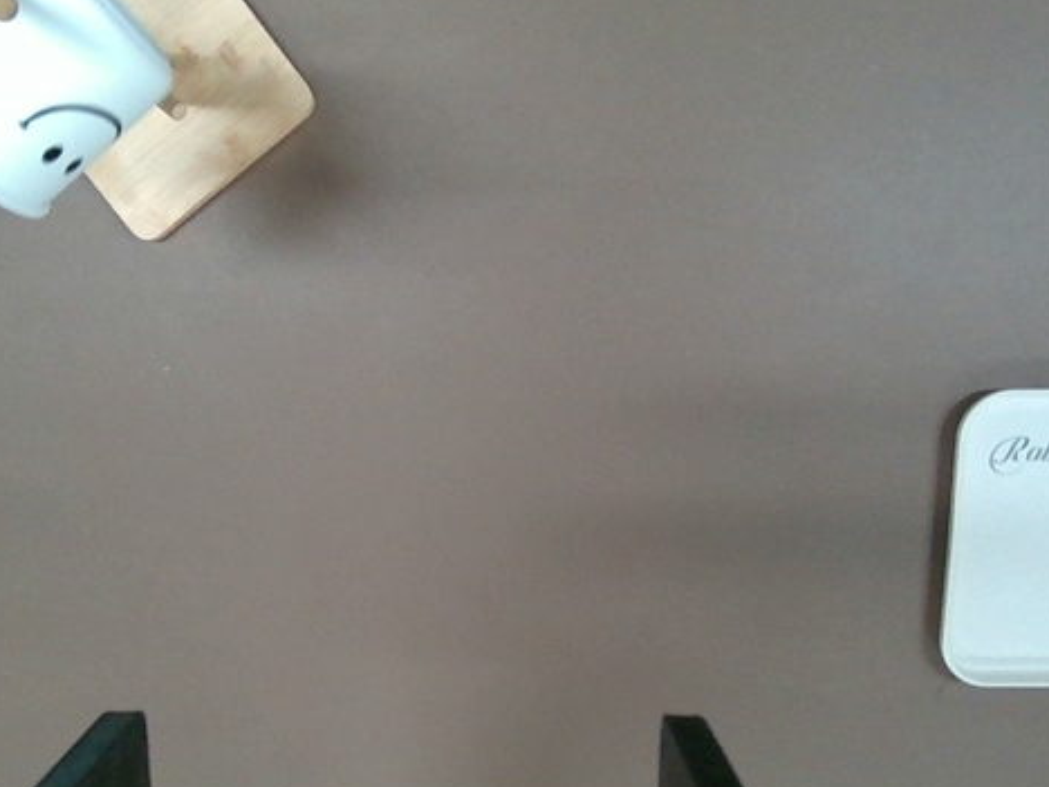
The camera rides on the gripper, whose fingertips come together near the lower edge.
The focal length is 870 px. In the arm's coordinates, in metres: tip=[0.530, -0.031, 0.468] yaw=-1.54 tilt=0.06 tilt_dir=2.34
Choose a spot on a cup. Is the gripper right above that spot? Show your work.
Cup: at (5, 99)
Where the gripper would land: (476, 433)
Offset right in the image ≈ -0.158 m
Offset up in the image ≈ 0.164 m
Image right, in the arm's axes = (cos(yaw), sin(yaw)) = (cos(-1.54), sin(-1.54)) = (0.031, -1.000)
Image up, in the arm's axes = (-sin(yaw), cos(yaw)) = (1.000, 0.031)
Move = offset right × image right + offset up × image up = -0.158 × (0.031, -1.000) + 0.164 × (1.000, 0.031) = (0.159, 0.163) m
New position = tip + move = (0.530, -0.031) + (0.159, 0.163) = (0.689, 0.132) m
Length of the move = √(0.159² + 0.163²) = 0.228 m
Lined up (within 0.02 m)? 0.228 ≥ 0.02, so no
